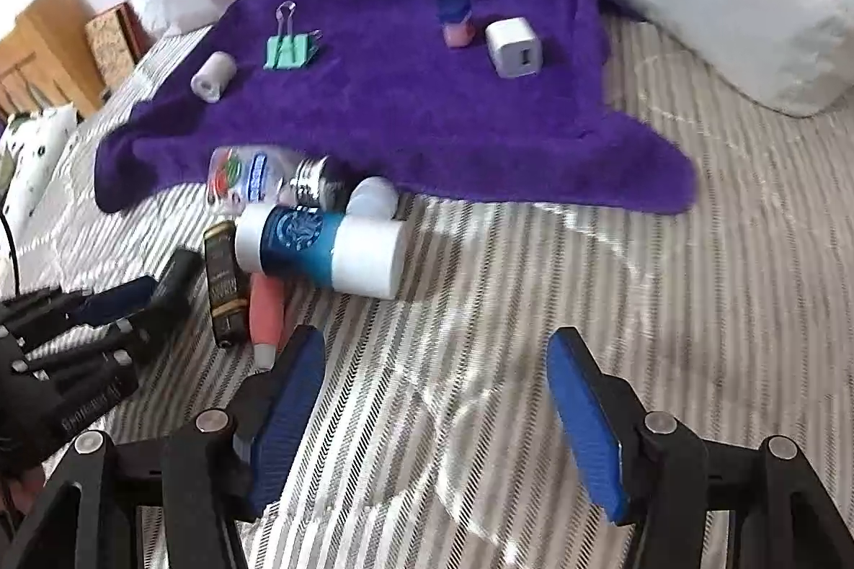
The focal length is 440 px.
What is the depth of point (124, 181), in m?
0.268
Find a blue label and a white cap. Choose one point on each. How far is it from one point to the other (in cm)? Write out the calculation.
Blue label: pixel (296, 243), depth ~ 18.2 cm
White cap: pixel (368, 256), depth ~ 17.9 cm
Offset in the image plane ~ 3.2 cm
Depth offset = 18.2 - 17.9 = 0.3 cm
Distance = sqrt(offset in the image plane**2 + depth offset**2) = sqrt(3.2**2 + 0.3**2) = 3.2 cm
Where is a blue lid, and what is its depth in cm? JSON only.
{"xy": [456, 2], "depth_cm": 27.4}
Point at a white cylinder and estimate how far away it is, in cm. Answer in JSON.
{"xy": [216, 74], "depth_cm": 31.2}
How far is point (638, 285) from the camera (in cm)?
18.3
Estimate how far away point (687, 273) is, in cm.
18.0
